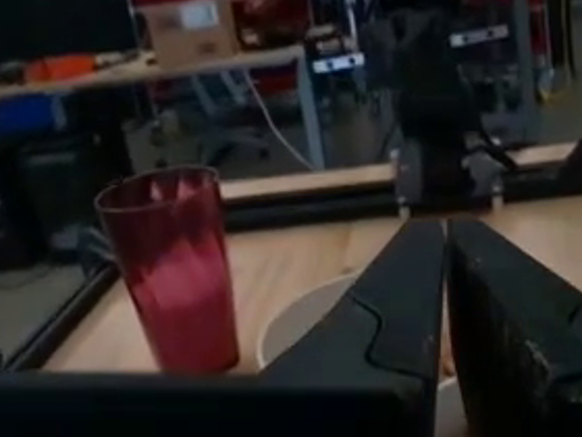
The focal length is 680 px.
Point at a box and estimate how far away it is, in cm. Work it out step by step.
Position in the image: (192, 26)
Opposite edges: (149, 40), (233, 23)
Apparent size = sqrt((233 - 149)^2 + (40 - 23)^2) = 86 px
True size: about 35.1 cm
Distance from the camera = focal length * true size / apparent size = 680 * 35.1 / 86 = 277.5 cm
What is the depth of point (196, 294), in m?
0.494
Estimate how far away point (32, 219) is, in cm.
288.0
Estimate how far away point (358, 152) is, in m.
3.503
